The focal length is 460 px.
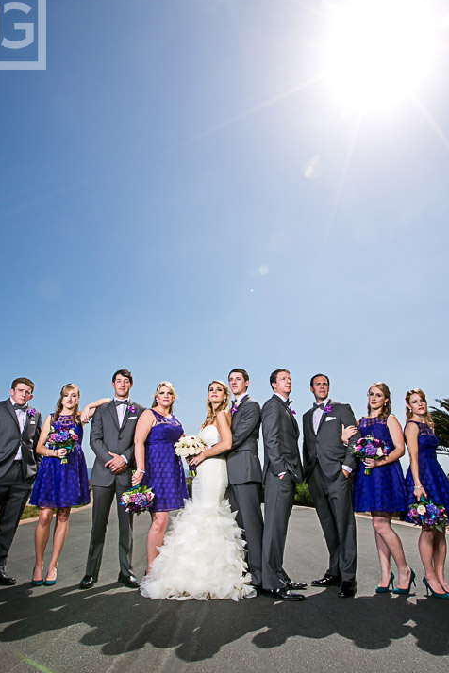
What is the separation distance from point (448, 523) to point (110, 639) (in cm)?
364

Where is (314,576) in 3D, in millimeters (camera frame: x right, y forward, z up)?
(1158, 5862, -3139)

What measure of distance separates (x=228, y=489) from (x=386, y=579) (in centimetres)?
200

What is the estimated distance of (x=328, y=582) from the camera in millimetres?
5387

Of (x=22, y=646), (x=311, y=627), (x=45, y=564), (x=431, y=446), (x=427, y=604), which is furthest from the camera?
(x=45, y=564)

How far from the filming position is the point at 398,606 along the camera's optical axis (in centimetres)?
441

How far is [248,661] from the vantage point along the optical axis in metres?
2.97

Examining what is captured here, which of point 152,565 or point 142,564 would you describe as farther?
point 142,564

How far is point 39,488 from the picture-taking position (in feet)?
17.9

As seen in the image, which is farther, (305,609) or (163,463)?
(163,463)

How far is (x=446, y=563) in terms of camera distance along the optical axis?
6916 millimetres

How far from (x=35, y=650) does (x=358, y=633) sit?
2417 millimetres

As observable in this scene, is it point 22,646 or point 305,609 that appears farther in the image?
point 305,609

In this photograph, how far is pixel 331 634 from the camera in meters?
3.53

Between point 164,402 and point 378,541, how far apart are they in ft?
9.70

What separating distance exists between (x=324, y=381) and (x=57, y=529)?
378 cm

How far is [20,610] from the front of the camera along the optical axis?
4.09 meters

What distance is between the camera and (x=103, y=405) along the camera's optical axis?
5914 millimetres

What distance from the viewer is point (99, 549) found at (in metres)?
5.32

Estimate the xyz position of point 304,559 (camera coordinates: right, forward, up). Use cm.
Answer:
(125, 714, -355)

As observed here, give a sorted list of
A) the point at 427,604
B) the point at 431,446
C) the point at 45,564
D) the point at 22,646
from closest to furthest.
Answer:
the point at 22,646, the point at 427,604, the point at 431,446, the point at 45,564

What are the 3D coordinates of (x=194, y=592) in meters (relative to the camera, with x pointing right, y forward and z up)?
(-0.31, 4.60, -2.65)

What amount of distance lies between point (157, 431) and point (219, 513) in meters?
1.24
